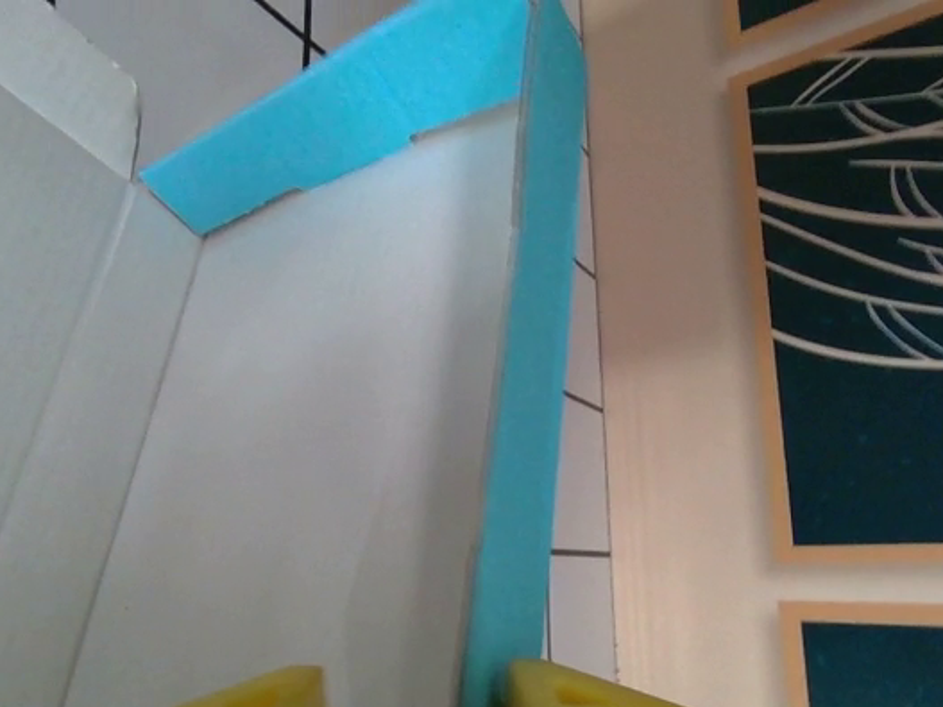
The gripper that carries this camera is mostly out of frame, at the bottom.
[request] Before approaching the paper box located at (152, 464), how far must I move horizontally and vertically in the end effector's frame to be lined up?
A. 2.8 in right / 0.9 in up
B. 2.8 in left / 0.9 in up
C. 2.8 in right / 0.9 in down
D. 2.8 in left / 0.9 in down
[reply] D
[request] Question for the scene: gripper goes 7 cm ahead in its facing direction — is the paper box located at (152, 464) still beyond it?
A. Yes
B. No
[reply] A
